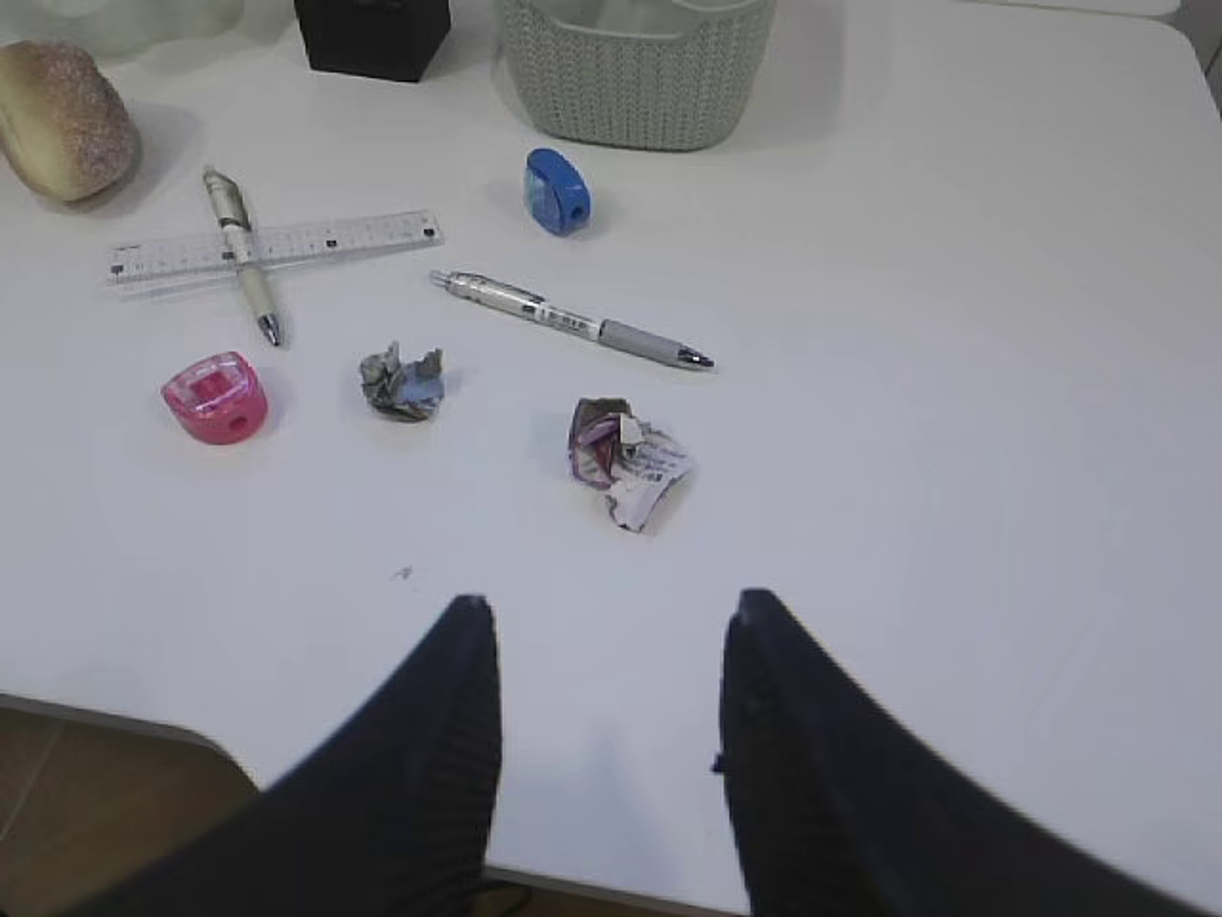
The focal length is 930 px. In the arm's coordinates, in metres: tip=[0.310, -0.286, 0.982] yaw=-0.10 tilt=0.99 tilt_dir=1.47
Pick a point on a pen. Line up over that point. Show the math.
Pen: at (493, 295)
Where the gripper would land: (595, 860)
Gap right in the picture ≈ -0.048 m
Gap up in the picture ≈ 0.256 m
Picture right, in the arm's axes = (cos(yaw), sin(yaw)) = (cos(-0.10), sin(-0.10)) = (0.995, -0.100)
Picture up, in the arm's axes = (-sin(yaw), cos(yaw)) = (0.100, 0.995)
Move = gap right × picture right + gap up × picture up = -0.048 × (0.995, -0.100) + 0.256 × (0.100, 0.995) = (-0.022, 0.260) m
Target = tip + move = (0.310, -0.286) + (-0.022, 0.260) = (0.288, -0.026) m
Length of the move = √((-0.022)² + 0.260²) = 0.261 m
Lined up already (within 0.02 m)? 0.261 ≥ 0.02, so no
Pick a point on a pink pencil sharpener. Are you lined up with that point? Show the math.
Pink pencil sharpener: at (218, 402)
Where the gripper would land: (595, 860)
Gap right in the picture ≈ -0.160 m
Gap up in the picture ≈ 0.182 m
Picture right, in the arm's axes = (cos(yaw), sin(yaw)) = (cos(-0.10), sin(-0.10)) = (0.995, -0.100)
Picture up, in the arm's axes = (-sin(yaw), cos(yaw)) = (0.100, 0.995)
Move = gap right × picture right + gap up × picture up = -0.160 × (0.995, -0.100) + 0.182 × (0.100, 0.995) = (-0.141, 0.197) m
Target = tip + move = (0.310, -0.286) + (-0.141, 0.197) = (0.169, -0.089) m
Length of the move = √((-0.141)² + 0.197²) = 0.242 m
Lined up (within 0.02 m)? 0.242 ≥ 0.02, so no
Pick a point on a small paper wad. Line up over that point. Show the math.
Small paper wad: at (621, 457)
Where the gripper would land: (595, 860)
Gap right in the picture ≈ 0.012 m
Gap up in the picture ≈ 0.153 m
Picture right, in the arm's axes = (cos(yaw), sin(yaw)) = (cos(-0.10), sin(-0.10)) = (0.995, -0.100)
Picture up, in the arm's axes = (-sin(yaw), cos(yaw)) = (0.100, 0.995)
Move = gap right × picture right + gap up × picture up = 0.012 × (0.995, -0.100) + 0.153 × (0.100, 0.995) = (0.027, 0.151) m
Target = tip + move = (0.310, -0.286) + (0.027, 0.151) = (0.337, -0.135) m
Length of the move = √(0.027² + 0.151²) = 0.153 m
Lined up already (within 0.02 m)? 0.153 ≥ 0.02, so no
